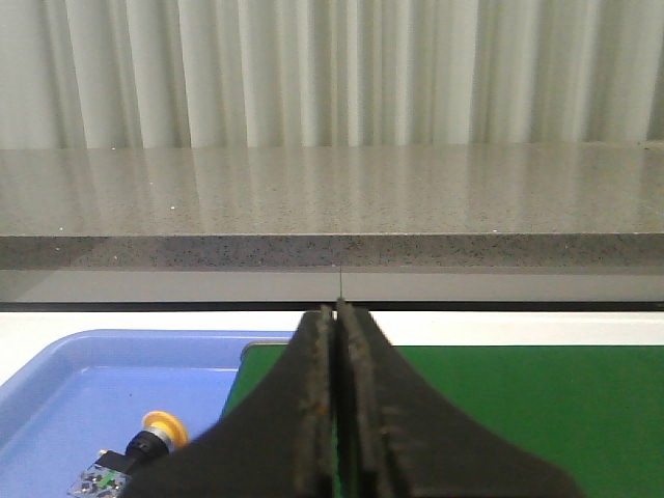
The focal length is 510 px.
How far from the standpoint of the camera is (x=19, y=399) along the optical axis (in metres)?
0.43

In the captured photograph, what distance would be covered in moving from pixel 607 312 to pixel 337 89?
73.4cm

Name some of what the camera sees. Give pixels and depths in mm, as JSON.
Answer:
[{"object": "button", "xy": [146, 445], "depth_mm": 354}, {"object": "blue tray", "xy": [62, 394], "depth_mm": 463}]

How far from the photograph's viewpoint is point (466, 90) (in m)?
1.05

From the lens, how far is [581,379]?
0.35 m

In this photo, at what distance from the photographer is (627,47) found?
100.9cm

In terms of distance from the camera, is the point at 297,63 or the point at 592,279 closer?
the point at 592,279

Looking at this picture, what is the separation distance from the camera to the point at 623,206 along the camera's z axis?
63.5 centimetres

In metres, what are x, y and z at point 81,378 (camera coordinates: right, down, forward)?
(-0.238, 0.144, 0.486)

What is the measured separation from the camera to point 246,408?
0.248ft

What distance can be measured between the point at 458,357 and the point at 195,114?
92.8cm

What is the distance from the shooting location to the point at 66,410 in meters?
0.44

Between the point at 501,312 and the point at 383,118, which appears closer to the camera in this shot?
the point at 501,312

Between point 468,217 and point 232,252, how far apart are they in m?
0.28

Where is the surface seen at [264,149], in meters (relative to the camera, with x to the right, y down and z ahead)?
(-0.154, -0.170, 1.137)

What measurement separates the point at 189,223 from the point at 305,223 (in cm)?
14.4

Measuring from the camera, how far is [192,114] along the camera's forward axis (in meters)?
1.14

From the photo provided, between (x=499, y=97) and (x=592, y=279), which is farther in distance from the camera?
(x=499, y=97)
